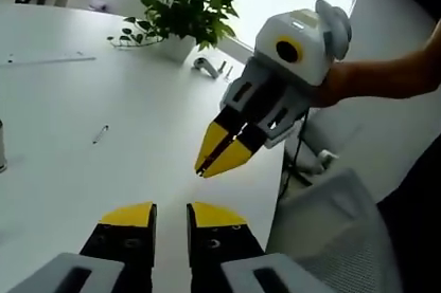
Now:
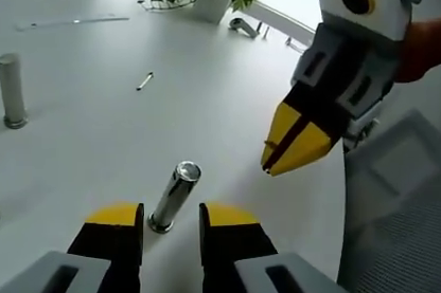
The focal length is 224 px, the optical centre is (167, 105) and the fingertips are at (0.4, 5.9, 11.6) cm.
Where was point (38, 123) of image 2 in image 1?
[17, 169]
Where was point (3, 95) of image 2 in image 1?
out of view
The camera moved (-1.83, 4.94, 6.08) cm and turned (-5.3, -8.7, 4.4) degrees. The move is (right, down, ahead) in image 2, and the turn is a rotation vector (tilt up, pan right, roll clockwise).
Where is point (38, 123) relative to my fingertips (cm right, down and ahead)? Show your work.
In image 1: (17, 169)
Lens distortion: too large to triangulate
Depth by eye ~ 18.5 cm
Right of the camera ~ -12.1 cm
Down from the camera ~ 1.6 cm
From the fingertips = (right, down, depth) - fingertips = (-12.1, 1.6, 18.5) - (0.4, 5.9, 11.6) = (-12.5, -4.3, 6.9) cm
Would closing now pinch that exact spot? no
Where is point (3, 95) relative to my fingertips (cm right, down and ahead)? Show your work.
In image 1: out of view, so can't triangulate
Depth by eye ~ 15.2 cm
Right of the camera ~ -13.8 cm
Down from the camera ~ -0.9 cm
From the fingertips = (right, down, depth) - fingertips = (-13.8, -0.9, 15.2) - (0.4, 5.9, 11.6) = (-14.2, -6.8, 3.6) cm
Would closing now pinch that exact spot? no
